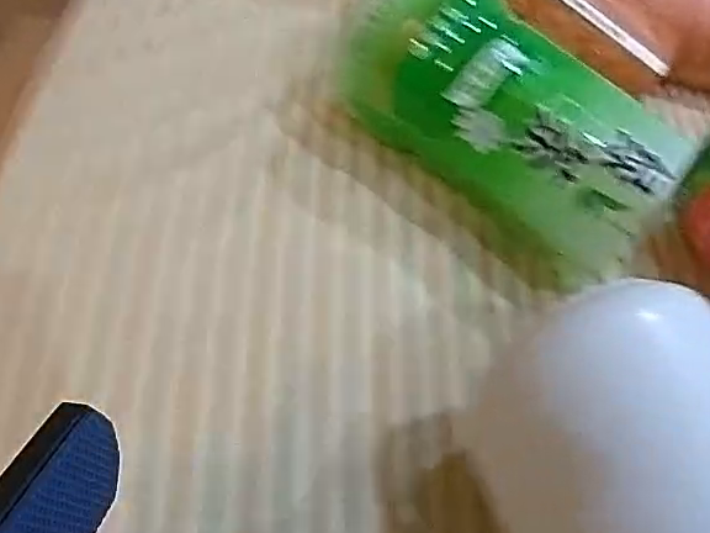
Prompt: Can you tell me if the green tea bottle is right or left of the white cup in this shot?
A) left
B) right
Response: A

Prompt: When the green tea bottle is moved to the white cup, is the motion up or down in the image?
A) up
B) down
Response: B

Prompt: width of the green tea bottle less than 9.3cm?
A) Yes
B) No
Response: A

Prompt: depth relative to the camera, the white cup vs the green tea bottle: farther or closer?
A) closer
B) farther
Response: A

